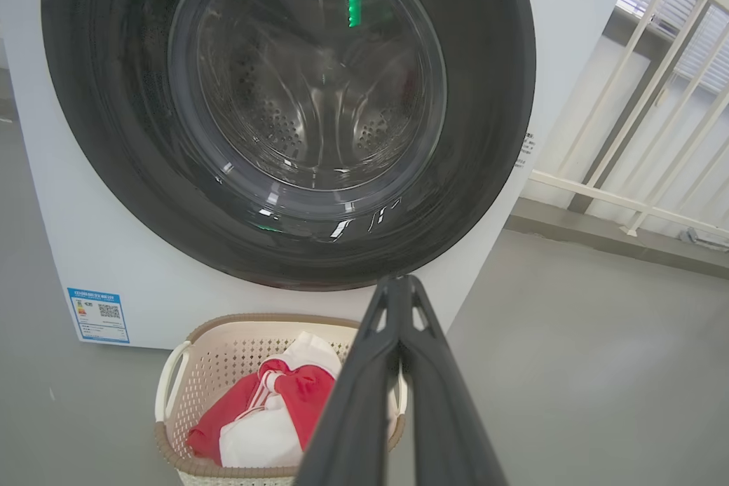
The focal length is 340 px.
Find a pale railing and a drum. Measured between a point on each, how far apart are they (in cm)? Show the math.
Pale railing: at (704, 126), depth ~ 157.6 cm
Drum: at (312, 115), depth ~ 42.7 cm
Gap across the image ~ 156.6 cm
Depth gap = 157.6 - 42.7 = 114.9 cm
Distance = sqrt(gap across the image**2 + depth gap**2) = sqrt(156.6**2 + 114.9**2) = 194.2 cm
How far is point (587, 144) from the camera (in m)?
1.655
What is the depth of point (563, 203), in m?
1.839
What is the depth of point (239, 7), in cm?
34.5
